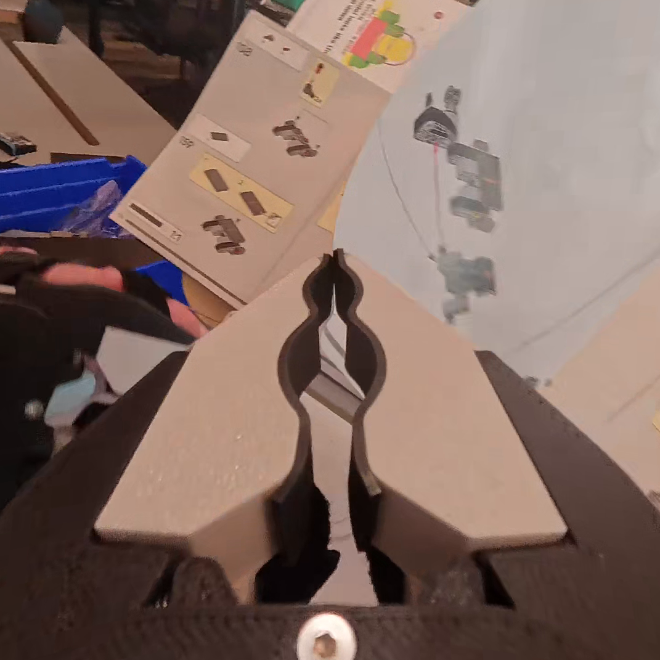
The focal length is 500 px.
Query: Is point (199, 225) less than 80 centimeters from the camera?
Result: Yes.
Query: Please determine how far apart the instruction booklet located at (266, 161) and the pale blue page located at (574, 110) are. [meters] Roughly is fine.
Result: About 0.25 meters.
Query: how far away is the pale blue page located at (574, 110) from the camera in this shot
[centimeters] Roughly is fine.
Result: About 14 centimeters.
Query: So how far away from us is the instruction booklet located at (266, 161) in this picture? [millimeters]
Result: About 358 millimeters.
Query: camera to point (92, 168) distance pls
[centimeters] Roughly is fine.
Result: About 59 centimeters.
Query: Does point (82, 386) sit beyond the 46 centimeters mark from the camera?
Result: No.
